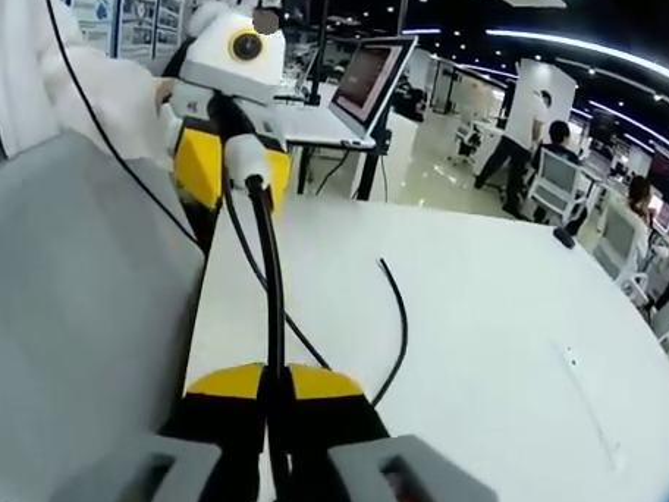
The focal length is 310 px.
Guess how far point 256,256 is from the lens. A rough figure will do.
47cm

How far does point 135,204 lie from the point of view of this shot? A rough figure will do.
28cm

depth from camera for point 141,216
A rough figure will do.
29cm

